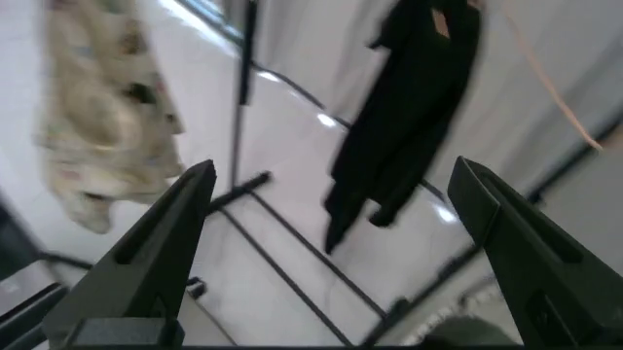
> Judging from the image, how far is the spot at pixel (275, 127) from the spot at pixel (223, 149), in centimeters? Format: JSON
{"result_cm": 31.2}
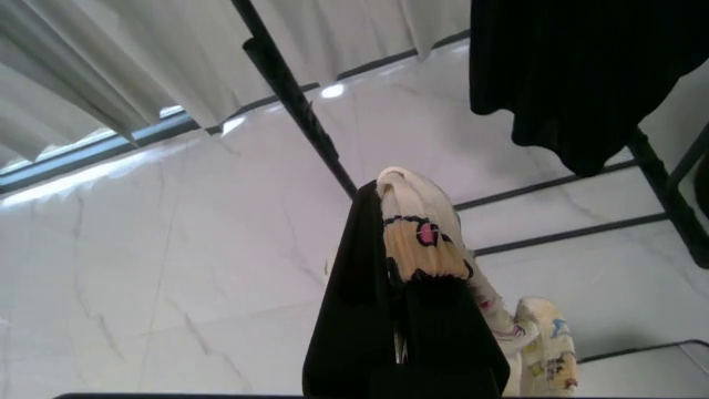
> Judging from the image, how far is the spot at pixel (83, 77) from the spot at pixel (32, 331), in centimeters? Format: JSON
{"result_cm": 98.7}
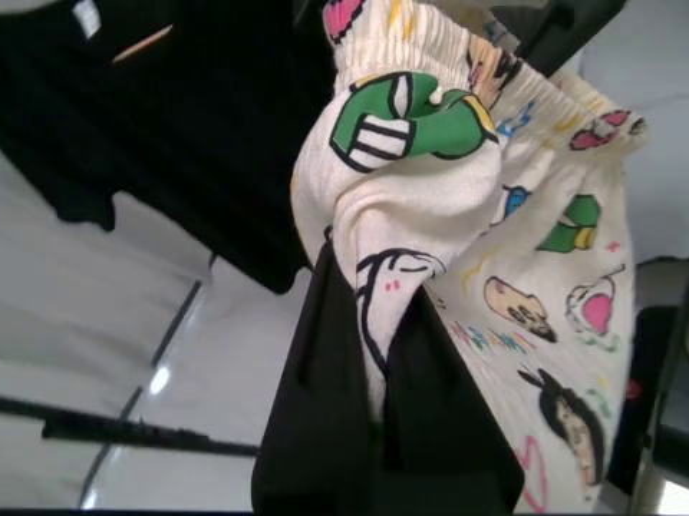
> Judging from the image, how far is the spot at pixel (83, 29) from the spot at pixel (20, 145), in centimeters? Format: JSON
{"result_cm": 19.3}
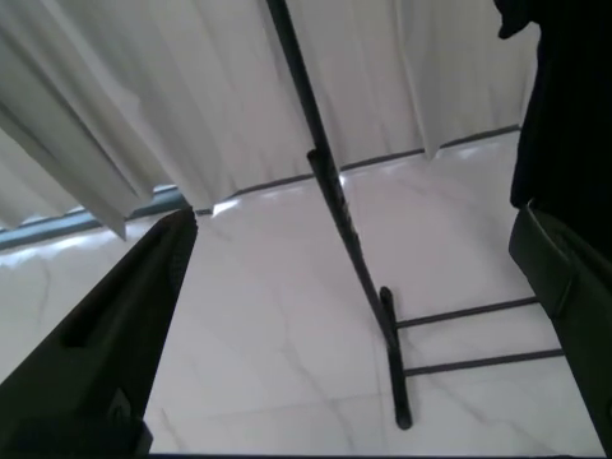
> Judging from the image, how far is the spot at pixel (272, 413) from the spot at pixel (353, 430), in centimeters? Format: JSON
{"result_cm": 23.6}
